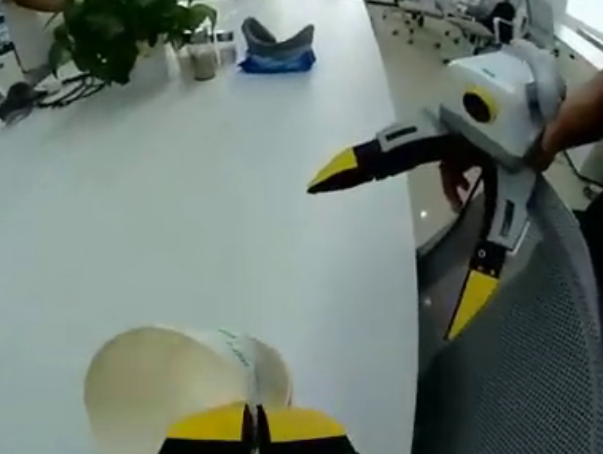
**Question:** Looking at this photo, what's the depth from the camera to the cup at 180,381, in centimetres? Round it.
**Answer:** 10 centimetres

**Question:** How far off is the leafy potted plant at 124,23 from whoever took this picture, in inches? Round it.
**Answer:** 20 inches

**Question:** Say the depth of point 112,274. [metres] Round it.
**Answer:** 0.36 metres

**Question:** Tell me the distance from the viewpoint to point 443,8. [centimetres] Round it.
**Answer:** 326 centimetres

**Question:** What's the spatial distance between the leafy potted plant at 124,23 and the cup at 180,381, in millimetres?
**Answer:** 697 millimetres

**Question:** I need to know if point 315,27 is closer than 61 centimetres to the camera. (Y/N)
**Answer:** N

